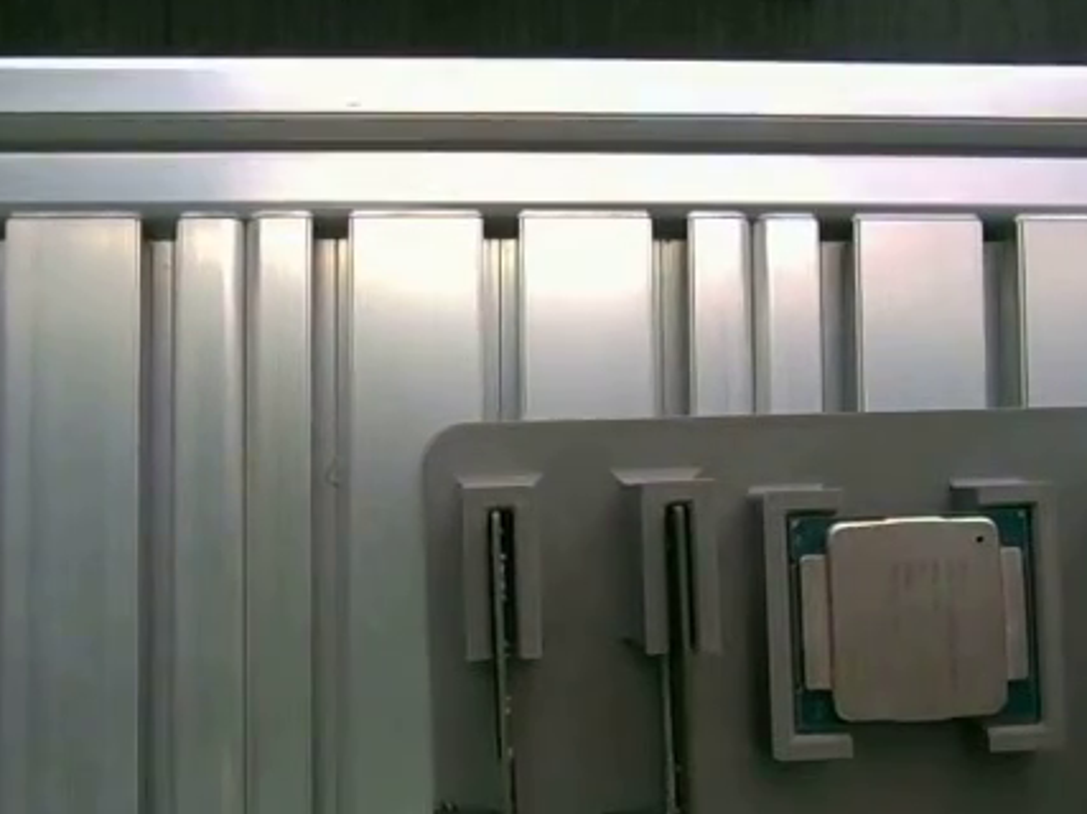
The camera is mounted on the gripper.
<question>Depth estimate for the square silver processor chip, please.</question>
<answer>Estimated at 8.4 inches.</answer>
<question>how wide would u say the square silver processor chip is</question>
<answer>Close to 1.5 inches.</answer>
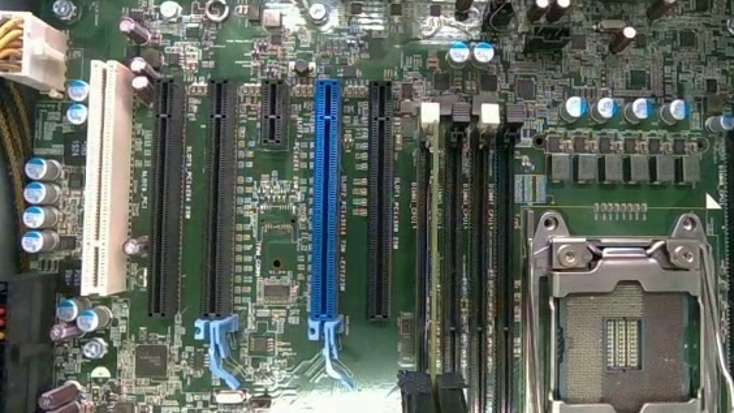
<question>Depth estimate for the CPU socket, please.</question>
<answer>Estimated at 7.9 inches.</answer>
